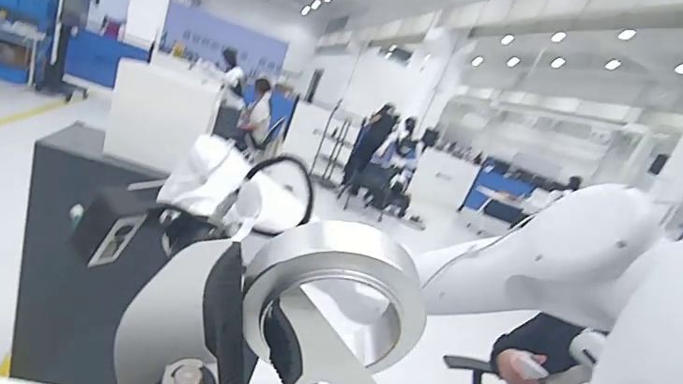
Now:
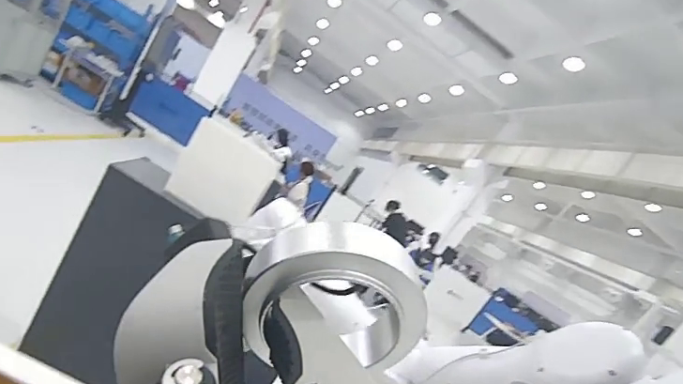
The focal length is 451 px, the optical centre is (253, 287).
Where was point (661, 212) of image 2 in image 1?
[636, 37]
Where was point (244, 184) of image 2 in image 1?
[182, 123]
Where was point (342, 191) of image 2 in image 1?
[307, 99]
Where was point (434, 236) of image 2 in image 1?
[411, 121]
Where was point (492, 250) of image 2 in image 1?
[472, 120]
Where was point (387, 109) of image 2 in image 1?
out of view
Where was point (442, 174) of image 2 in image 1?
[405, 53]
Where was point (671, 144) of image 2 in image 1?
out of view
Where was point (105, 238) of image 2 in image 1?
[58, 222]
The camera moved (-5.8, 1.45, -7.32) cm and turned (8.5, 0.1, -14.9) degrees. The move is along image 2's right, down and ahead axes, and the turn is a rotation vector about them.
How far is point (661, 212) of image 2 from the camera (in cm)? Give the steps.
Same point in image 1: (636, 37)
Lens distortion: too large to triangulate
Depth ≈ 594.2 cm
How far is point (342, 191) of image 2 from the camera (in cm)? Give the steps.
Same point in image 1: (307, 99)
Lens distortion: small
Corrected for the turn = (307, 99) rotated by (-8.5, -0.1, 14.9) degrees = (340, 192)
Parallax in x = 340 - 342 = -2 px, too small to triangulate
Depth ≈ 706.5 cm
